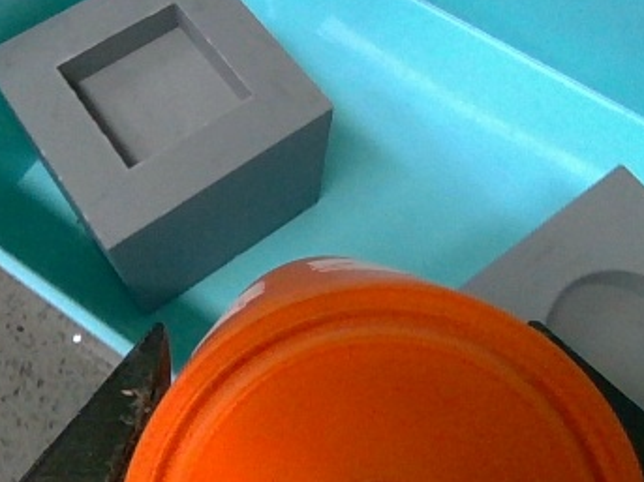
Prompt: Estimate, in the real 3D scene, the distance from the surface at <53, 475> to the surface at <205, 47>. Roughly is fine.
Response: The surface at <205, 47> lies at a distance from the surface at <53, 475> of about 21cm.

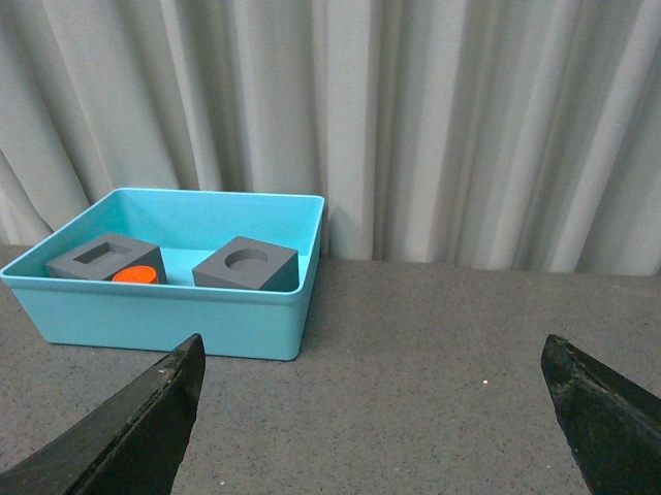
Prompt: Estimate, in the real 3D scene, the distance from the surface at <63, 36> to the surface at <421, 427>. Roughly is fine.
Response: The surface at <421, 427> lies at a distance from the surface at <63, 36> of about 60cm.

